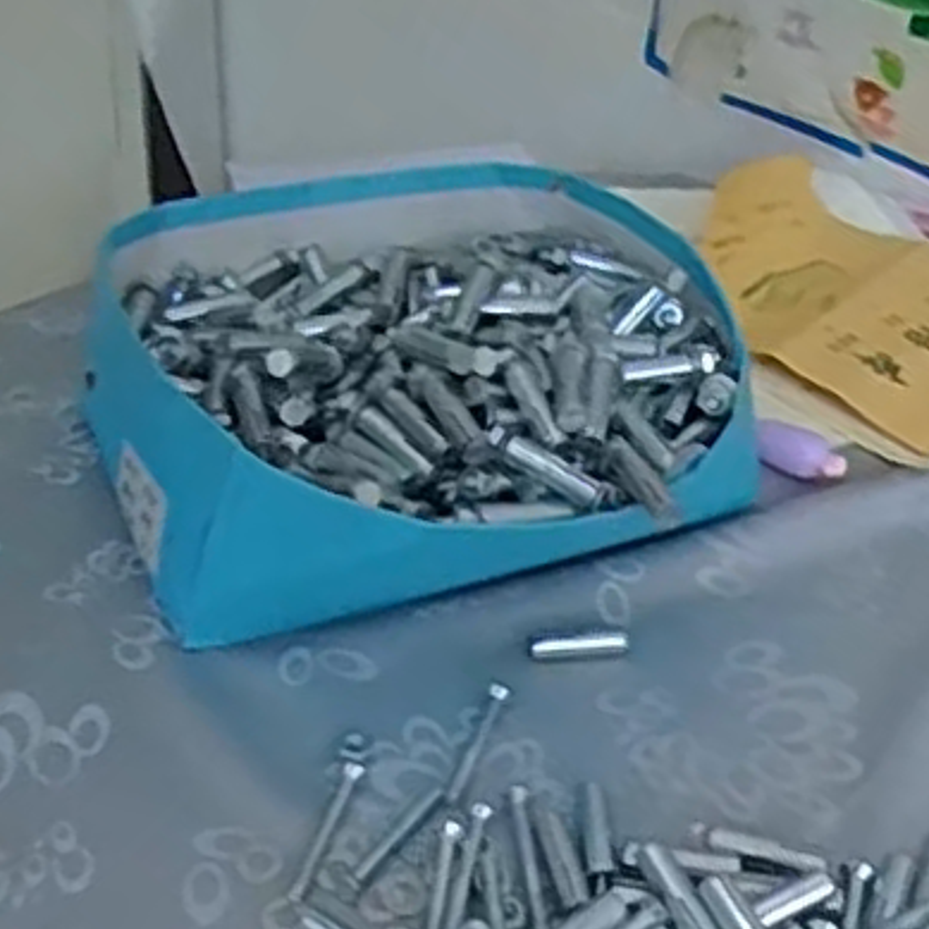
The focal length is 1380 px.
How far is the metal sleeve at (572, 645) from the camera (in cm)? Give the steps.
Endpoints: (528, 651), (629, 641)
Physical size ~ 4.2 cm
Apparent size = sqrt((629 - 528)**2 + (651 - 641)**2) = 101 px
Distance = focal length * physical size / apparent size = 1380 * 4.2 / 101 = 57.4 cm
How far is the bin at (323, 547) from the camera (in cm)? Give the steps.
Endpoints: (97, 460), (735, 316)
Physical size ~ 30.8 cm
Apparent size = sqrt((735 - 97)**2 + (460 - 316)**2) = 654 px
Distance = focal length * physical size / apparent size = 1380 * 30.8 / 654 = 65.0 cm
